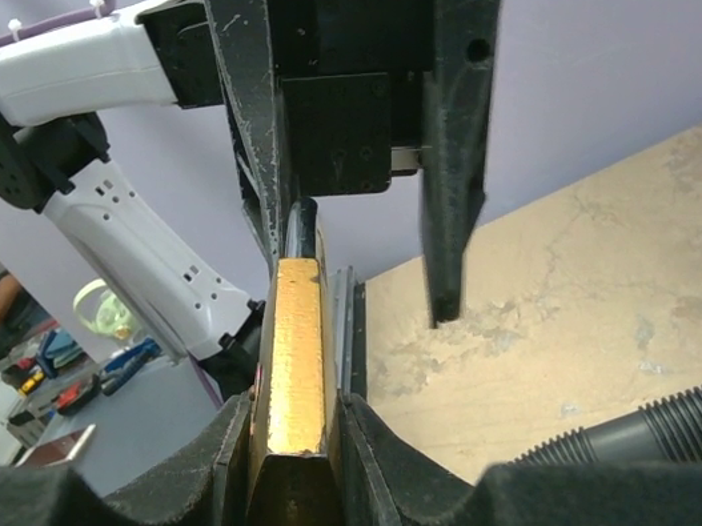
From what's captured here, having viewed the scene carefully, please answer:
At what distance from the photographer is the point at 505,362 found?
1.807ft

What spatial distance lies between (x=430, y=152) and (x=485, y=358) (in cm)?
42.0

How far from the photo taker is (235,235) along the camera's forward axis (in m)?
0.841

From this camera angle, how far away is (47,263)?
0.999m

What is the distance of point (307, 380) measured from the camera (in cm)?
11.1

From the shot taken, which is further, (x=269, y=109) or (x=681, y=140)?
(x=681, y=140)

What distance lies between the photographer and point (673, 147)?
0.689m

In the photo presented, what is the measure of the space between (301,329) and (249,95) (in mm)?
88

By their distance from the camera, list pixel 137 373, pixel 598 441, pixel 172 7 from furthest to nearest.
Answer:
1. pixel 137 373
2. pixel 598 441
3. pixel 172 7

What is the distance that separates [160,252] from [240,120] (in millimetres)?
347

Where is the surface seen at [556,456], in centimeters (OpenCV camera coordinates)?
(13.4, 12.7, 39.0)

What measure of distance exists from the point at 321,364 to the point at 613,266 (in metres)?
0.533

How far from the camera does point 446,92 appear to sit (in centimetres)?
17.5

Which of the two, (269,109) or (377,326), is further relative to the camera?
(377,326)

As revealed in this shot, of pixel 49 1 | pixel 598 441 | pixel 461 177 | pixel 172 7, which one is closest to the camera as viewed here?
pixel 461 177

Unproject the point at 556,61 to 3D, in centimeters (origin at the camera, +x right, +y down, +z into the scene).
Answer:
(23.9, -23.7, 69.8)

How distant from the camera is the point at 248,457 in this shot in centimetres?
8.9

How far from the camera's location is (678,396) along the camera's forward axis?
384 mm

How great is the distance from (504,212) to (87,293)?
27.23 inches

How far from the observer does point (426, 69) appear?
0.622 feet

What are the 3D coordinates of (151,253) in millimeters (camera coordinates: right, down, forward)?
(-176, -8, 494)

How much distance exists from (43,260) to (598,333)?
0.909 metres

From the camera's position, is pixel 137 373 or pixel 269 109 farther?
pixel 137 373
